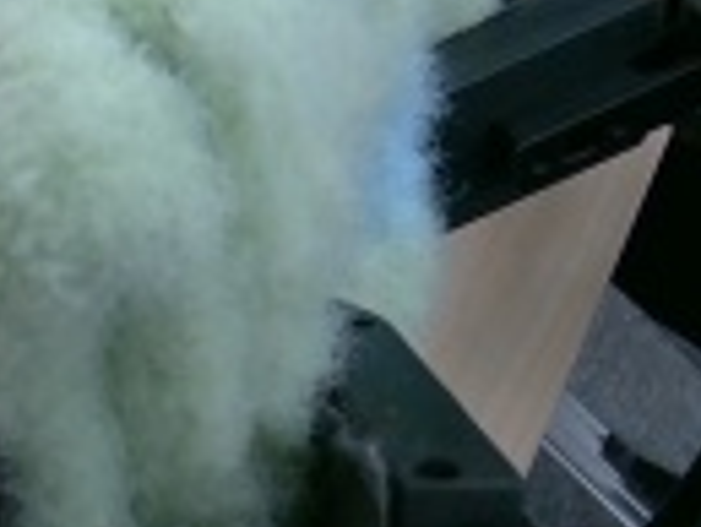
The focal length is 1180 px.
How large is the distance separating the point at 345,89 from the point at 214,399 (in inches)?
0.99

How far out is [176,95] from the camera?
2.90 inches

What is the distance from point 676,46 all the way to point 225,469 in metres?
0.094

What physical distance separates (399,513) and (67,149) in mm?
29

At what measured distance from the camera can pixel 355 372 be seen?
3.40 inches

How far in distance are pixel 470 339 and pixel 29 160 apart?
170mm

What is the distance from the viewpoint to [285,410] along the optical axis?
83mm

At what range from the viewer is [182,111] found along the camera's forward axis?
0.073m

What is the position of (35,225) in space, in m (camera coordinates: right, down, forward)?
(-0.018, -0.002, 0.066)

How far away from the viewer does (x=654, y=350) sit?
1.445 metres

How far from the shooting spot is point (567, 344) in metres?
0.250

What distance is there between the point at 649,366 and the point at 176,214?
4.574ft

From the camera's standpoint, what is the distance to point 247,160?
0.254 feet

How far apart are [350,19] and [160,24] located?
0.019 metres

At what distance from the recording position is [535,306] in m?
0.249

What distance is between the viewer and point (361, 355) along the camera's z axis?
8.9 centimetres

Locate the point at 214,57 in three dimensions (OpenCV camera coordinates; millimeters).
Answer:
(-9, -13, 75)

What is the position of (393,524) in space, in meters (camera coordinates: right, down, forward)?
(0.002, 0.015, 0.072)
